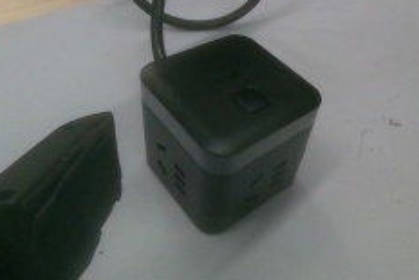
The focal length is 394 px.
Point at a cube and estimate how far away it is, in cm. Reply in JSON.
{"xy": [230, 127], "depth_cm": 14.5}
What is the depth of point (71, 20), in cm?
27.9
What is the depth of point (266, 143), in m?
0.15
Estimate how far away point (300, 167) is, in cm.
21.0
